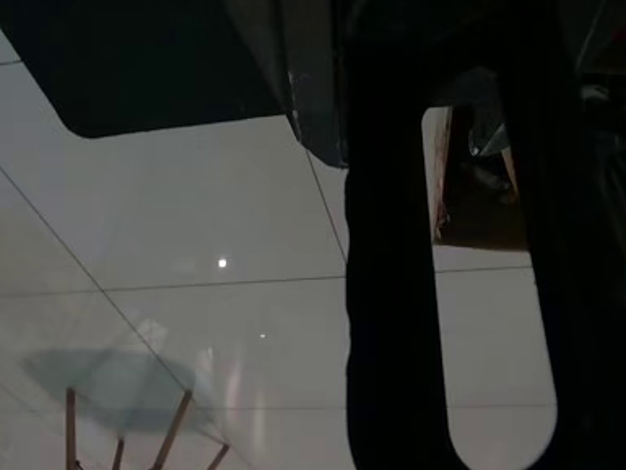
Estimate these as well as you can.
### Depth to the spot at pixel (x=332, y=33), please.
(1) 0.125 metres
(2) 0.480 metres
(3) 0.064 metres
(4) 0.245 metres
3

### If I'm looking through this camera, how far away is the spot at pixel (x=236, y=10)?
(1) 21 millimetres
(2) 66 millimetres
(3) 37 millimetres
2

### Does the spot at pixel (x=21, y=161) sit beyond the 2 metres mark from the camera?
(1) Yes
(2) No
2

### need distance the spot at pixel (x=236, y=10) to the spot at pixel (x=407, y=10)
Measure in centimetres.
1.7 centimetres

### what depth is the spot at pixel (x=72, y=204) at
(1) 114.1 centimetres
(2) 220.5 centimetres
1

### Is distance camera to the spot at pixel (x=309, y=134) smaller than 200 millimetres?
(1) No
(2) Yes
2

